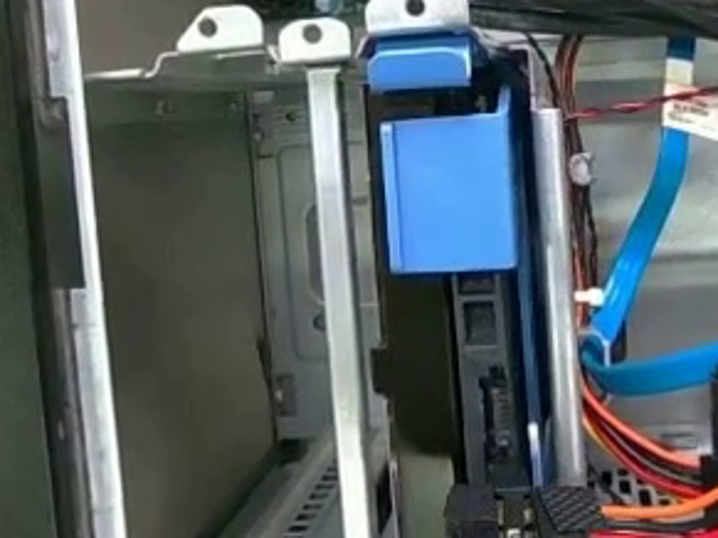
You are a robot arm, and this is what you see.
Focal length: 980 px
What's the camera depth reading for the disk at [452, 201] in centimetres?
Roughly 16.4 cm.
If you stretched a string from the point at [30, 373] straight to the point at [77, 183], how long would it be in centimetres?
Just about 3.2 cm.
Can you estimate how far the disk at [452, 201] is from the point at [662, 309] in centimetres?
The distance is about 17.5 cm.
What distance separates the point at [247, 391] from the point at [440, 13] in centimetres?
They're about 17.7 cm apart.
